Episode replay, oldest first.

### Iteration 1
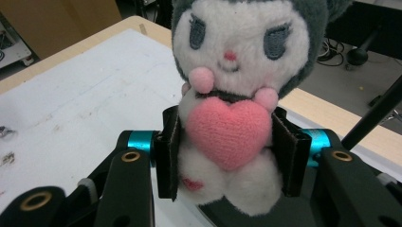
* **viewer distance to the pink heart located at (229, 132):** 57 millimeters
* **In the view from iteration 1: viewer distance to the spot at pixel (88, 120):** 340 millimeters

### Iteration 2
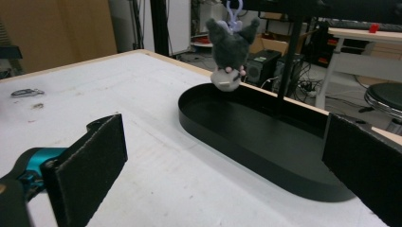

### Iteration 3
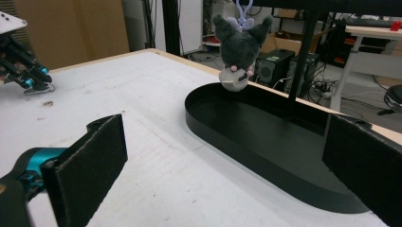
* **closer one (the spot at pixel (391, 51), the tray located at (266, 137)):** the tray located at (266, 137)
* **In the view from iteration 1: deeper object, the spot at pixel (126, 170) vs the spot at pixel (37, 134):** the spot at pixel (37, 134)
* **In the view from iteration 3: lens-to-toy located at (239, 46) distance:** 316 millimeters

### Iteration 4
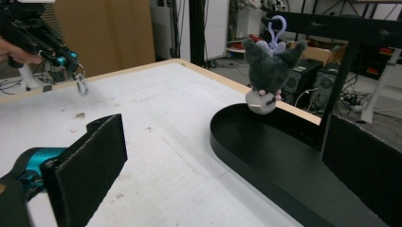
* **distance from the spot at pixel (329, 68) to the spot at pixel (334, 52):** 773 millimeters
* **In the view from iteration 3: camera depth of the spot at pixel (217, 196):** 225 millimeters
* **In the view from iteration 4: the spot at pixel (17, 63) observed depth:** 402 millimeters

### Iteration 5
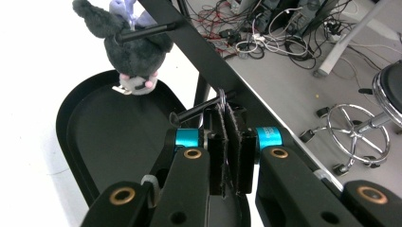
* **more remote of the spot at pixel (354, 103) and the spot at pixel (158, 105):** the spot at pixel (354, 103)
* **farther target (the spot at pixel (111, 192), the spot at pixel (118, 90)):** the spot at pixel (118, 90)
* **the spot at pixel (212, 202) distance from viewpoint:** 262 millimeters
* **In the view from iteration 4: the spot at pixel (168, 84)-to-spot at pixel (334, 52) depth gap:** 1584 millimeters
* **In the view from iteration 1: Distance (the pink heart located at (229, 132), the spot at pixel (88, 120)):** 343 millimeters
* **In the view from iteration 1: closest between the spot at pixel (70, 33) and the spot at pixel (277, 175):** the spot at pixel (277, 175)
